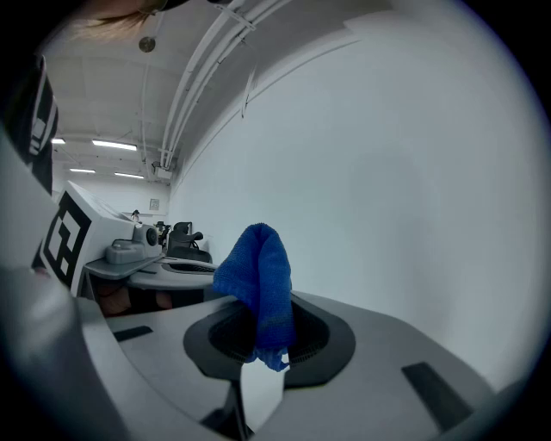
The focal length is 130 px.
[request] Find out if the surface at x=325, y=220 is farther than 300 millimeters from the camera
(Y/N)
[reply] Y
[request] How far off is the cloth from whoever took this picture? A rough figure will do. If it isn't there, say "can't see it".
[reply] ~70 millimeters
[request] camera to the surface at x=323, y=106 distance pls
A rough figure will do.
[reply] ~392 millimeters
